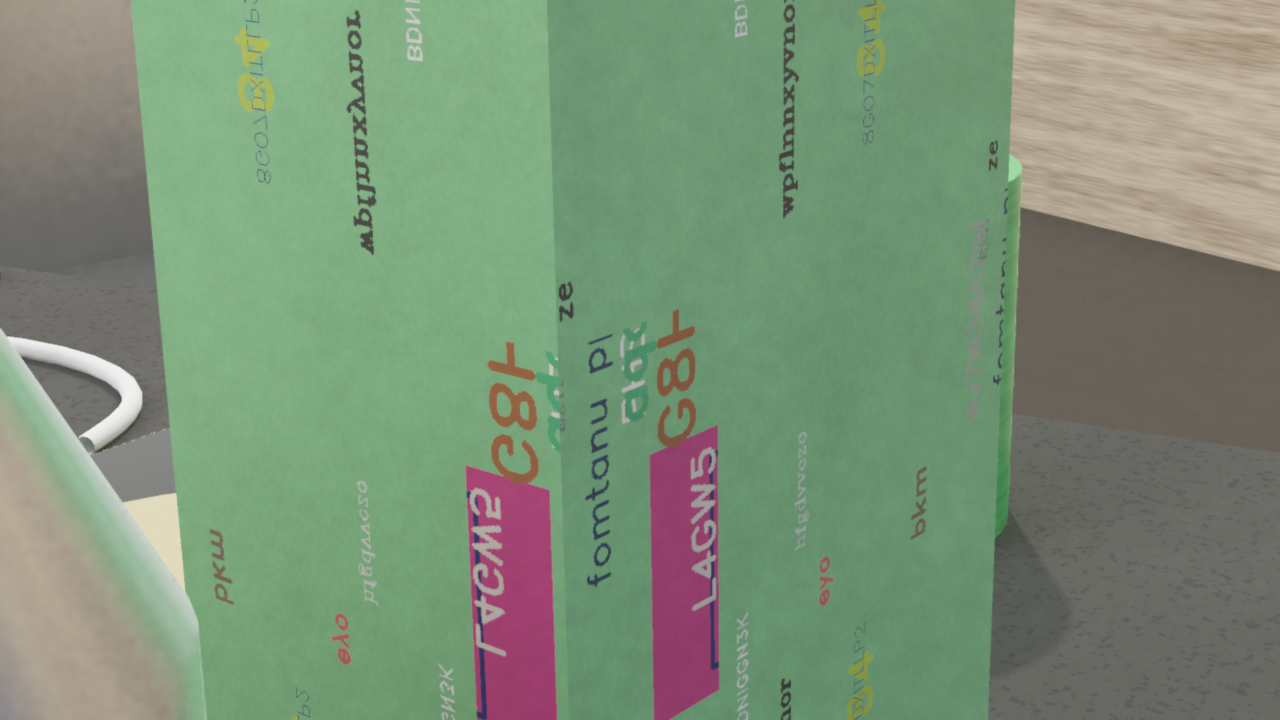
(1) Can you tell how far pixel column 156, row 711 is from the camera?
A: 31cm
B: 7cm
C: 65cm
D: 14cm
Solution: D
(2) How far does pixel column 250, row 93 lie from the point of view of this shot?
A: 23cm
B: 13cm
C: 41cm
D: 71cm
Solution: A
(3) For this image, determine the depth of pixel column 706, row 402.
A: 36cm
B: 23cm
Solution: B
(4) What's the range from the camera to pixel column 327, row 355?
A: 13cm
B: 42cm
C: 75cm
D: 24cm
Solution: D
